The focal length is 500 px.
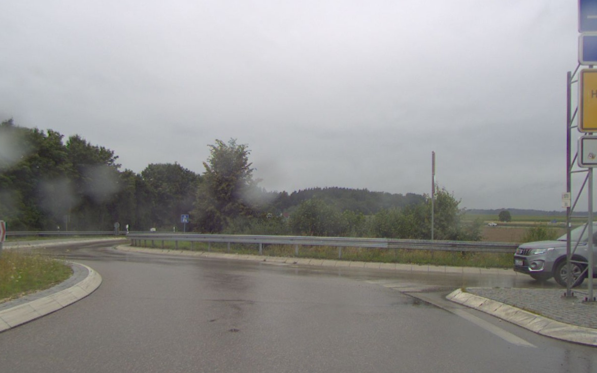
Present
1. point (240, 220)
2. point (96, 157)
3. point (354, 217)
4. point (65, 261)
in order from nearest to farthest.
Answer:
point (65, 261) < point (354, 217) < point (240, 220) < point (96, 157)

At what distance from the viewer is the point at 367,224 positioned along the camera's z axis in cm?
2332

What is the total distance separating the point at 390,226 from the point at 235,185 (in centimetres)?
1049

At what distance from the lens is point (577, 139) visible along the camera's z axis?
892 centimetres

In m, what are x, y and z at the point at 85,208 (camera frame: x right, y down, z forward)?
(-29.16, 2.82, 65.54)

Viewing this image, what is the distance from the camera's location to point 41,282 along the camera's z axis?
9204mm

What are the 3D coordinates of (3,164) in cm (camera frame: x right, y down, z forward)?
(-3053, -227, 4904)

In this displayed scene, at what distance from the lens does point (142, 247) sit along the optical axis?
25.1 metres

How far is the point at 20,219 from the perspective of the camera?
50.6 m

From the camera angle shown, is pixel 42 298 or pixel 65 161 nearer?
pixel 42 298

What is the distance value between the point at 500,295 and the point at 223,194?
21.4 meters

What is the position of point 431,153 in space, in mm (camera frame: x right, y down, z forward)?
(4532, -1062, 17980)

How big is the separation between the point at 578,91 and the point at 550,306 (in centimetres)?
349

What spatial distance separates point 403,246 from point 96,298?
12.9m

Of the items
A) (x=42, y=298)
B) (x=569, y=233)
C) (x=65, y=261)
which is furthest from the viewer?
(x=65, y=261)

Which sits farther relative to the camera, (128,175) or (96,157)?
(128,175)

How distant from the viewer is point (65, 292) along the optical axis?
7.97m

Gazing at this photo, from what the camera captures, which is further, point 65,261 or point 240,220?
point 240,220

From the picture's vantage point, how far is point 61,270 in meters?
11.4

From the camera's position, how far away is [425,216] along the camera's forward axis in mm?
22401

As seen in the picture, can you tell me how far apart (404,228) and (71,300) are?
15.9 metres

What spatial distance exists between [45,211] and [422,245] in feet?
173

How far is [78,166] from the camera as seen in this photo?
61531 millimetres
